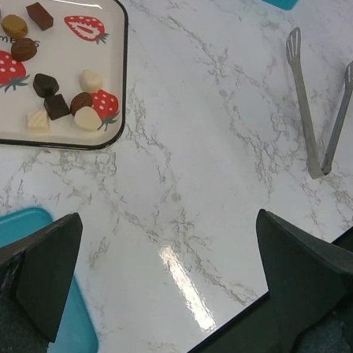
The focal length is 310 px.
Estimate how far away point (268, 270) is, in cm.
13.1
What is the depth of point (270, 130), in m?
0.49
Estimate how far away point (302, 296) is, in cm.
9.7
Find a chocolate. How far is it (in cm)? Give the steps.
Location: (56, 107)
Opposite edges: (51, 96), (60, 117)
Size in pixels = sqrt((60 - 51)^2 + (117 - 96)^2) = 23 px
Physical size: about 2.9 cm
Distance = focal length * physical size / size in pixels = 310 * 2.9 / 23 = 39.1 cm
